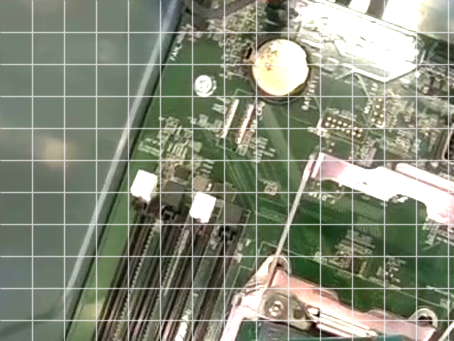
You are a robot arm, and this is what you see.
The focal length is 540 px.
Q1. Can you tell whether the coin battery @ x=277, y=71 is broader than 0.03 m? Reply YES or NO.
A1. NO

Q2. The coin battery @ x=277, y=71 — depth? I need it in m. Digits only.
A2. 0.188

